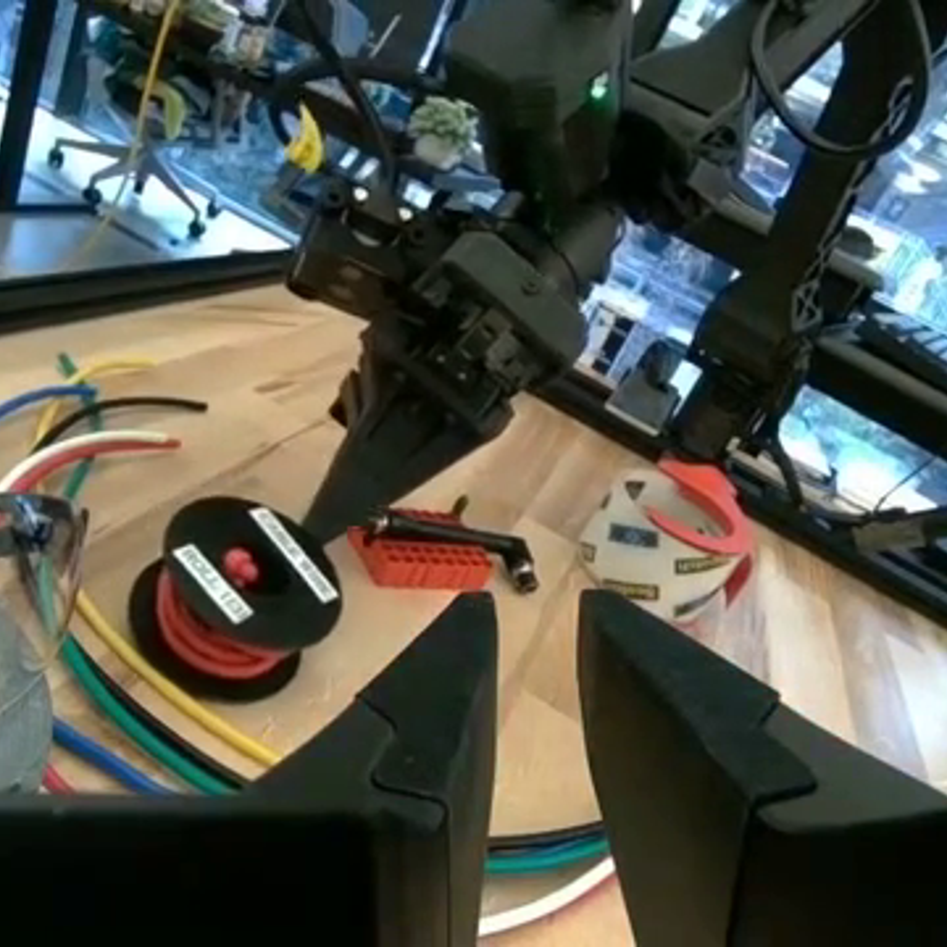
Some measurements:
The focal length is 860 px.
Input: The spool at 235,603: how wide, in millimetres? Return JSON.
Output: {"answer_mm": 55}
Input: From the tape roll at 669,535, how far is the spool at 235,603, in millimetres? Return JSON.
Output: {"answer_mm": 256}
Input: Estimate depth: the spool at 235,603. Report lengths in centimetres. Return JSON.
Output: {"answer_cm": 28}
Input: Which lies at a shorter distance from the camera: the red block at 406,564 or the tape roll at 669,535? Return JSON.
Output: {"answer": "red block"}
